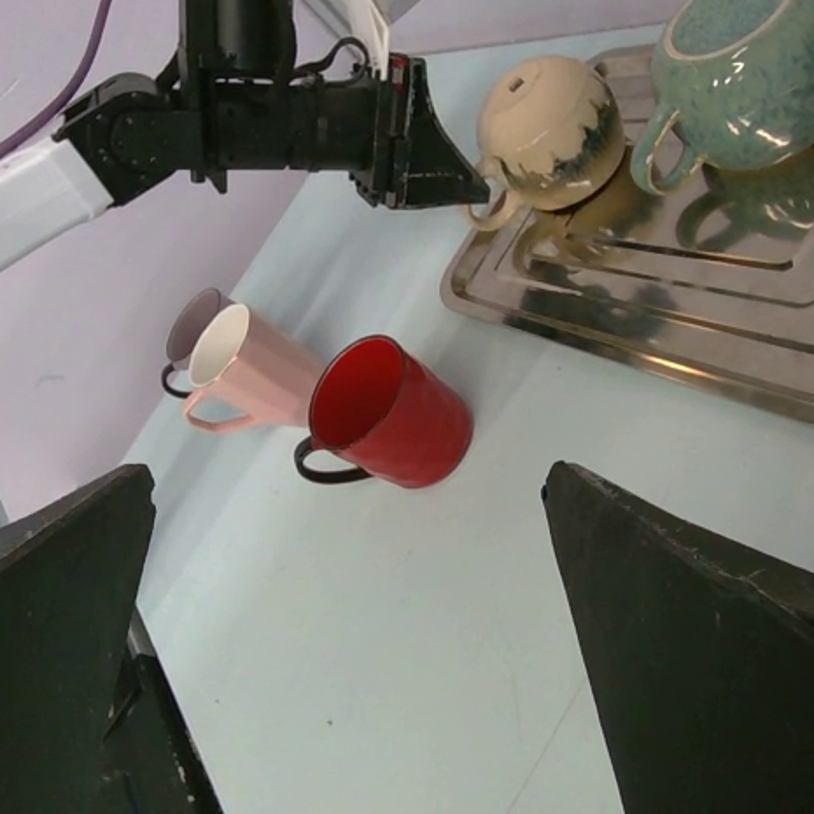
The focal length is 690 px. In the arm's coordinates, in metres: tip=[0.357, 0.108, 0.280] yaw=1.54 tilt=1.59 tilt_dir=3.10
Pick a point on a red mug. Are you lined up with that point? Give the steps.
Red mug: at (407, 436)
Spot straight below the gripper: (745, 725)
Gap right in the image ≈ -0.130 m
Gap up in the image ≈ 0.190 m
Image right, in the arm's axes = (cos(yaw), sin(yaw)) = (cos(1.54), sin(1.54)) = (0.031, 1.000)
Image up, in the arm's axes = (-sin(yaw), cos(yaw)) = (-1.000, 0.031)
Move = gap right * image right + gap up * image up = -0.130 * (0.031, 1.000) + 0.190 * (-1.000, 0.031) = (-0.194, -0.124) m
Target = tip + move = (0.357, 0.108) + (-0.194, -0.124) = (0.163, -0.016) m
Length of the move = sqrt((-0.194)^2 + (-0.124)^2) = 0.230 m
Lined up (within 0.02 m)? 0.230 >= 0.02, so no
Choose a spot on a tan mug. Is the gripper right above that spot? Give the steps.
Tan mug: at (550, 126)
Spot straight below the gripper: (745, 725)
Gap right in the image ≈ 0.027 m (as if seen from straight overhead; perspective puts the point's pixel left of the landing spot)
Gap up in the image ≈ 0.370 m
Image right, in the arm's axes = (cos(yaw), sin(yaw)) = (cos(1.54), sin(1.54)) = (0.031, 1.000)
Image up, in the arm's axes = (-sin(yaw), cos(yaw)) = (-1.000, 0.031)
Move = gap right * image right + gap up * image up = 0.027 * (0.031, 1.000) + 0.370 * (-1.000, 0.031) = (-0.369, 0.038) m
Target = tip + move = (0.357, 0.108) + (-0.369, 0.038) = (-0.012, 0.146) m
Length of the move = sqrt((-0.369)^2 + 0.038^2) = 0.371 m
Lined up (within 0.02 m)? 0.371 >= 0.02, so no
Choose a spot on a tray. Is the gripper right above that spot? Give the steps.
Tray: at (753, 287)
Spot straight below the gripper: (745, 725)
Gap right in the image ≈ 0.086 m
Gap up in the image ≈ 0.221 m
Image right, in the arm's axes = (cos(yaw), sin(yaw)) = (cos(1.54), sin(1.54)) = (0.031, 1.000)
Image up, in the arm's axes = (-sin(yaw), cos(yaw)) = (-1.000, 0.031)
Move = gap right * image right + gap up * image up = 0.086 * (0.031, 1.000) + 0.221 * (-1.000, 0.031) = (-0.218, 0.093) m
Target = tip + move = (0.357, 0.108) + (-0.218, 0.093) = (0.139, 0.201) m
Length of the move = sqrt((-0.218)^2 + 0.093^2) = 0.237 m
Lined up (within 0.02 m)? 0.237 >= 0.02, so no
